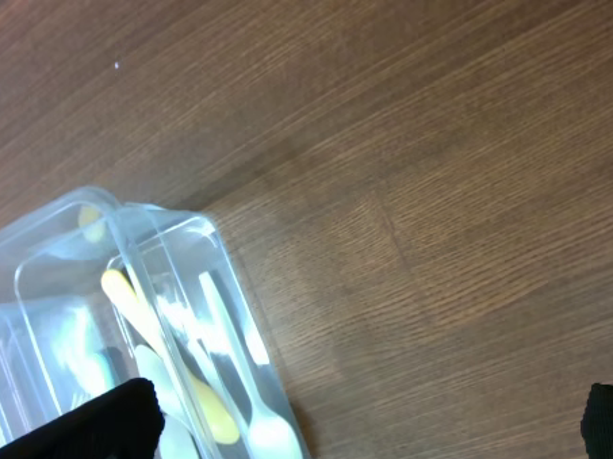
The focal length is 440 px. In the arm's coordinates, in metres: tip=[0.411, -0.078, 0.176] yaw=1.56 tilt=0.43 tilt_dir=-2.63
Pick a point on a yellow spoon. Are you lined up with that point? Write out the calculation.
Yellow spoon: pixel (118, 289)
Spot straight below the gripper: (439, 282)
Gap right in the picture ≈ -0.233 m
Gap up in the picture ≈ -0.012 m
Picture right, in the arm's axes = (cos(yaw), sin(yaw)) = (cos(1.56), sin(1.56)) = (0.011, 1.000)
Picture up, in the arm's axes = (-sin(yaw), cos(yaw)) = (-1.000, 0.011)
Move = gap right × picture right + gap up × picture up = -0.233 × (0.011, 1.000) + (-0.012) × (-1.000, 0.011) = (0.009, -0.233) m
New position = tip + move = (0.411, -0.078) + (0.009, -0.233) = (0.420, -0.311) m
Distance to move = √(0.009² + (-0.233)²) = 0.233 m
Lined up (within 0.02 m)? 0.233 ≥ 0.02, so no
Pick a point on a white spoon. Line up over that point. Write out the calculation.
White spoon: pixel (177, 451)
Spot straight below the gripper: (439, 282)
Gap right in the picture ≈ -0.192 m
Gap up in the picture ≈ -0.133 m
Picture right, in the arm's axes = (cos(yaw), sin(yaw)) = (cos(1.56), sin(1.56)) = (0.011, 1.000)
Picture up, in the arm's axes = (-sin(yaw), cos(yaw)) = (-1.000, 0.011)
Move = gap right × picture right + gap up × picture up = -0.192 × (0.011, 1.000) + (-0.133) × (-1.000, 0.011) = (0.131, -0.193) m
New position = tip + move = (0.411, -0.078) + (0.131, -0.193) = (0.542, -0.271) m
Distance to move = √(0.131² + (-0.193)²) = 0.233 m
Lined up before the move (within 0.02 m)? 0.233 ≥ 0.02, so no
